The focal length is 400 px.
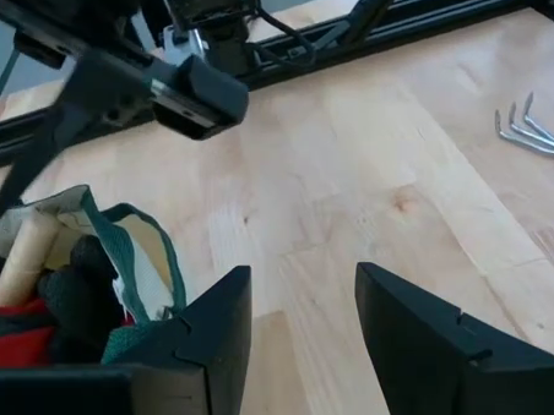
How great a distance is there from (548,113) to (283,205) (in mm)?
252

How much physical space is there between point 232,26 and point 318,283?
30.5cm

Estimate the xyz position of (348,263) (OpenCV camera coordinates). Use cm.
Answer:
(5.4, 4.3, 30.3)

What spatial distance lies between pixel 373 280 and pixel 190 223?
28.3 cm

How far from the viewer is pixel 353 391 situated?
246 millimetres

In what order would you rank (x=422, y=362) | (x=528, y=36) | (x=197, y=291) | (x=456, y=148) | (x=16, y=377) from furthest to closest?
(x=528, y=36), (x=456, y=148), (x=197, y=291), (x=422, y=362), (x=16, y=377)

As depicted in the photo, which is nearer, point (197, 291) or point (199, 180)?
point (197, 291)

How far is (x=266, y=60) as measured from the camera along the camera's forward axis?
1.542 feet

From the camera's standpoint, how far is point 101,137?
18.43 inches

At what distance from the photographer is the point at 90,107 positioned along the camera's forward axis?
159 millimetres

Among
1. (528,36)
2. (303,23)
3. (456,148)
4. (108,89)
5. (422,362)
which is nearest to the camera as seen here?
(422,362)

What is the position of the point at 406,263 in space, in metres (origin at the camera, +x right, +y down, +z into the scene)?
(0.095, 0.041, 0.294)

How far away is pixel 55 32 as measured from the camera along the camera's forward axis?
159mm

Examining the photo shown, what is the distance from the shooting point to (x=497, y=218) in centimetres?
30.3

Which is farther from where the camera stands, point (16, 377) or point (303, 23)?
point (303, 23)

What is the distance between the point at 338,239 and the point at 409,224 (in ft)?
0.185

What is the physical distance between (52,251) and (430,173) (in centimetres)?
29.1

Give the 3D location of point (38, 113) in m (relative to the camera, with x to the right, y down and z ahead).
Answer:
(-0.309, -0.122, 0.500)

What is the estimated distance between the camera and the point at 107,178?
0.418 metres

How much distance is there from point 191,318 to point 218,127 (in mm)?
137

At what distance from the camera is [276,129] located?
41.9 cm

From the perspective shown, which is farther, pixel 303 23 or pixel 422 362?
pixel 303 23

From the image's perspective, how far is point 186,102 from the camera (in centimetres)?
17.8
